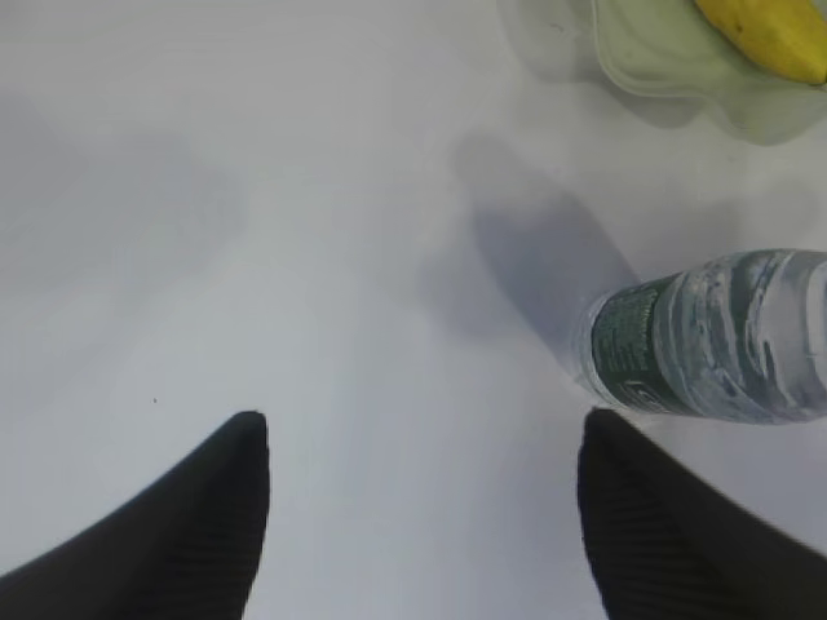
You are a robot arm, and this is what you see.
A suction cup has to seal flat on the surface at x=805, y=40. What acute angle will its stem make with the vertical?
30°
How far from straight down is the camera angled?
10°
